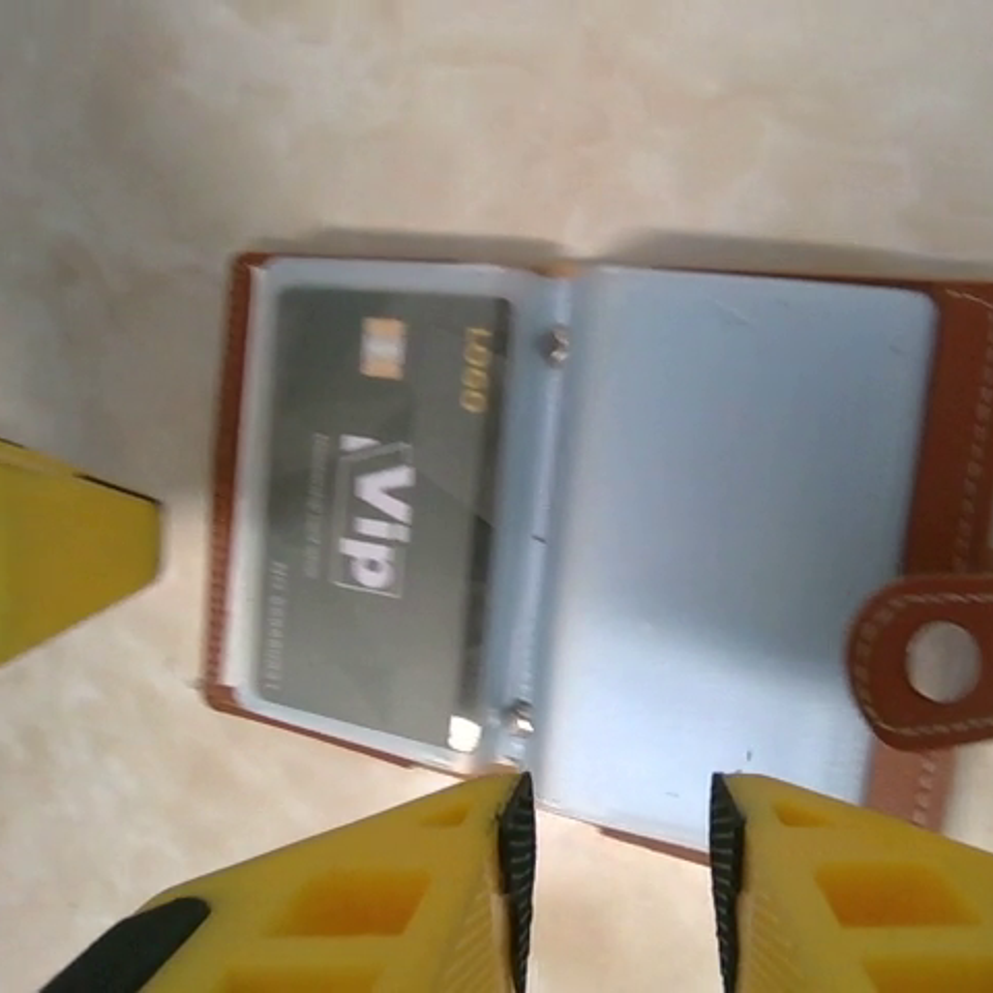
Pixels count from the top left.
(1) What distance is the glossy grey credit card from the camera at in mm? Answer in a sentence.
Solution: The depth at the glossy grey credit card is 157 mm.
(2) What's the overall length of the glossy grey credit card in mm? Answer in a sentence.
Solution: End to end, the glossy grey credit card spans about 86 mm.
